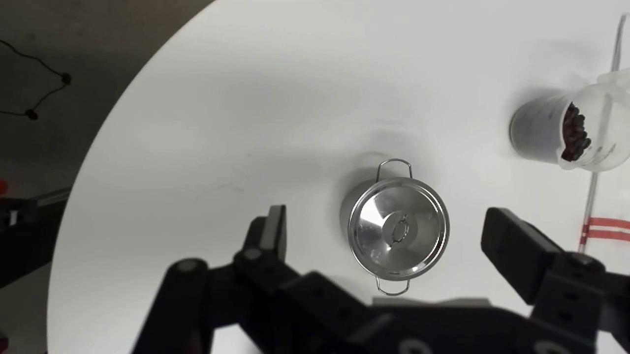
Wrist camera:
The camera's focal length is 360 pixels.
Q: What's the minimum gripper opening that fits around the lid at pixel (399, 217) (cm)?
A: 10.0 cm
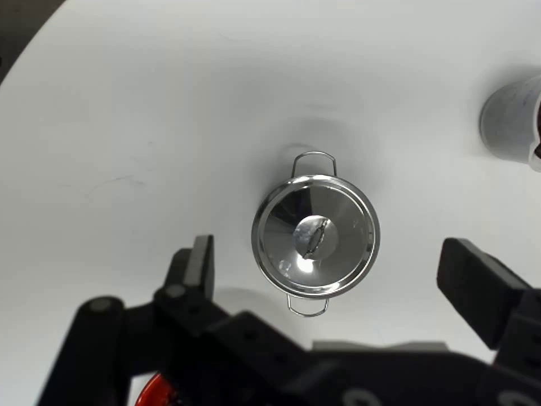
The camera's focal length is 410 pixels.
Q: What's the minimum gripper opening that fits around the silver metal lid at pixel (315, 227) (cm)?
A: 9.9 cm
